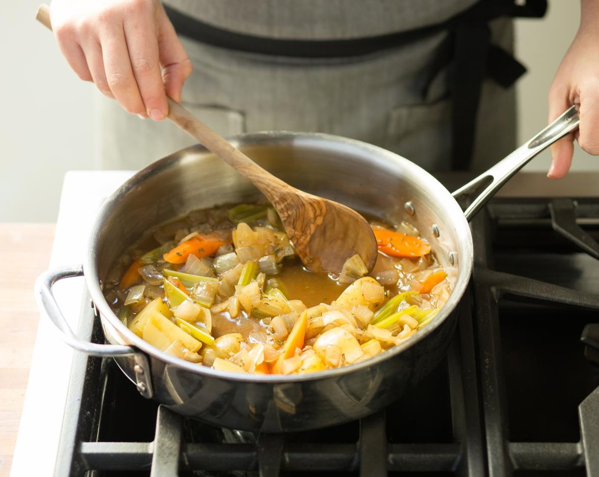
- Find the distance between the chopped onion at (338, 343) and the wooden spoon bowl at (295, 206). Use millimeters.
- 138 mm
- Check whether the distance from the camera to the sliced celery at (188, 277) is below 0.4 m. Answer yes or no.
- no
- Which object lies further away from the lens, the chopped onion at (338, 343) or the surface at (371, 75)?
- the surface at (371, 75)
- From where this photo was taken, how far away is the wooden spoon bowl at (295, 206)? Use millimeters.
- 796 mm
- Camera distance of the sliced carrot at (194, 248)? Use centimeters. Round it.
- 82 cm
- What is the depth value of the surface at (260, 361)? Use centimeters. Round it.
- 70 cm
